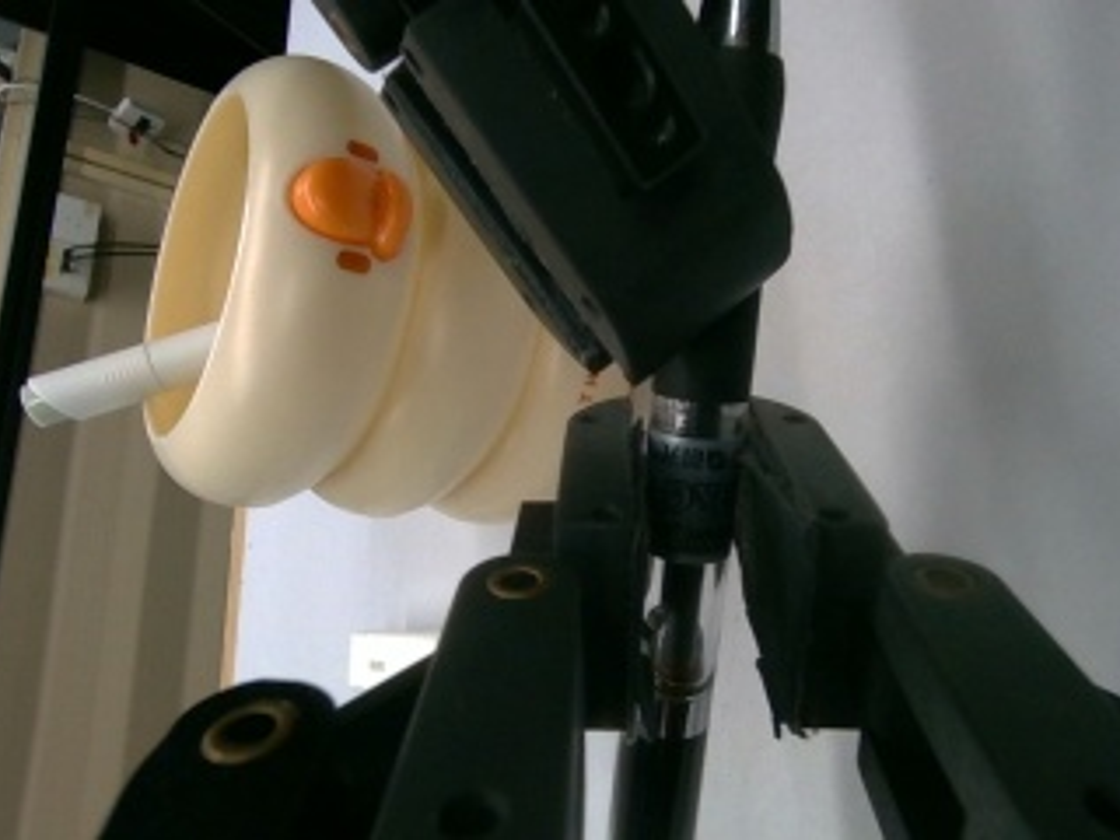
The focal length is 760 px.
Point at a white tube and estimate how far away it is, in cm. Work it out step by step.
Location: (106, 383)
Edge pixels: (115, 351), (132, 405)
Size in the image = √((132 - 115)² + (405 - 351)²) = 57 px
Actual size ≈ 1.3 cm
Depth = focal length · actual size / size in the image = 760 · 1.3 / 57 = 17.3 cm
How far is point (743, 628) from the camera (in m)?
0.167
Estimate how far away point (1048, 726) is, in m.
0.052
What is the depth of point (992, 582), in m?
0.068
